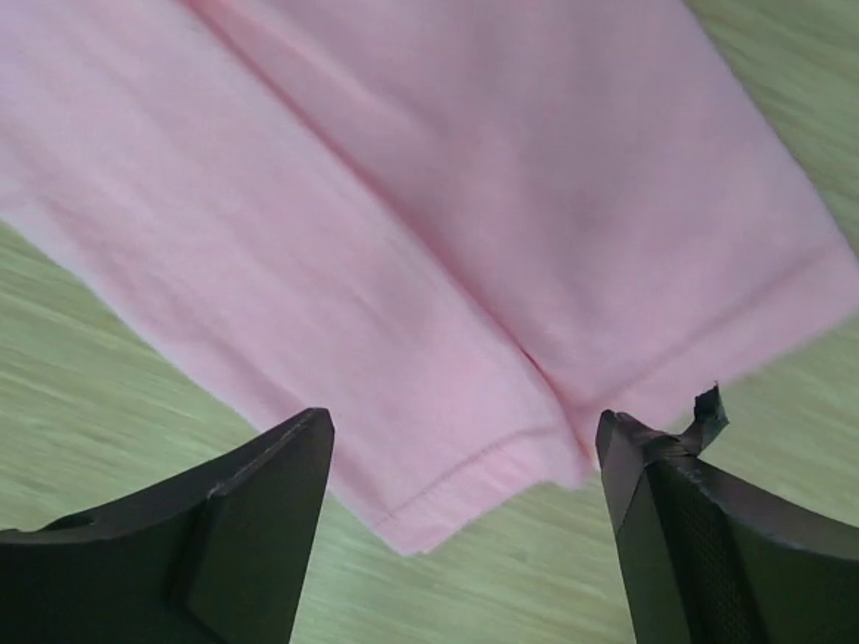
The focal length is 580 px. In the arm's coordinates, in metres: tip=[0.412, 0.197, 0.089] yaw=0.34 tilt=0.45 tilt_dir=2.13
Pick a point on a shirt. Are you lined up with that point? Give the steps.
Shirt: at (442, 221)
Going straight down, the gripper lands at: (486, 318)
Error right in the image ≈ -0.016 m
Error up in the image ≈ 0.035 m
Image right, in the arm's axes = (cos(yaw), sin(yaw)) = (cos(0.34), sin(0.34)) = (0.943, 0.333)
Image up, in the arm's axes = (-sin(yaw), cos(yaw)) = (-0.333, 0.943)
Move = error right * image right + error up * image up = -0.016 * (0.943, 0.333) + 0.035 * (-0.333, 0.943) = (-0.027, 0.028) m
Goal = tip + move = (0.412, 0.197) + (-0.027, 0.028) = (0.385, 0.225) m
Length of the move = sqrt((-0.027)^2 + 0.028^2) = 0.039 m
Lined up (within 0.02 m)? 0.039 >= 0.02, so no
